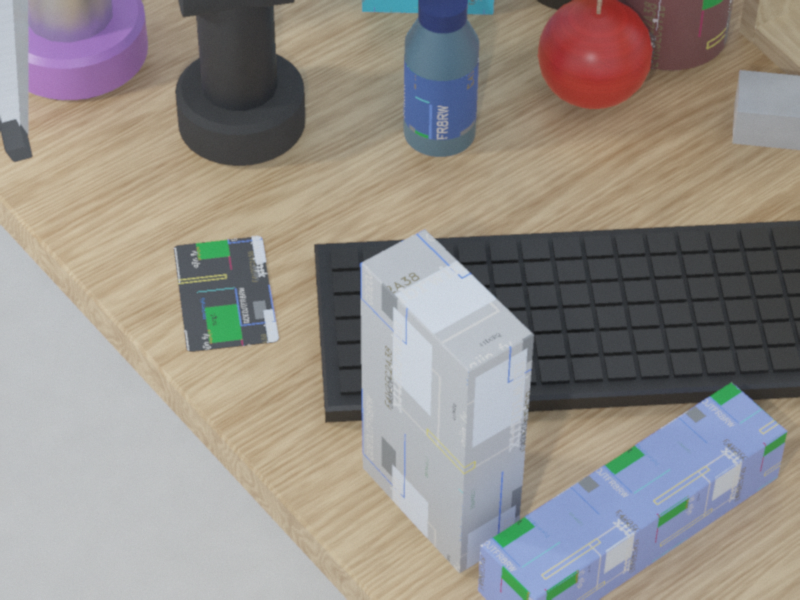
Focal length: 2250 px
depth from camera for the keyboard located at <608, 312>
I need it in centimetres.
131 cm
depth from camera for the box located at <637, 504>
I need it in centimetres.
119 cm
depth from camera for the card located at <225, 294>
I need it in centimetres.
134 cm
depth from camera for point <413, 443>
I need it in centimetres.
118 cm
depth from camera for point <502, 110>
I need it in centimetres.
145 cm
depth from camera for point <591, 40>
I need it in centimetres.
140 cm
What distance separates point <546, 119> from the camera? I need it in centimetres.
144 cm
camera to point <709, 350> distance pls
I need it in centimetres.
130 cm
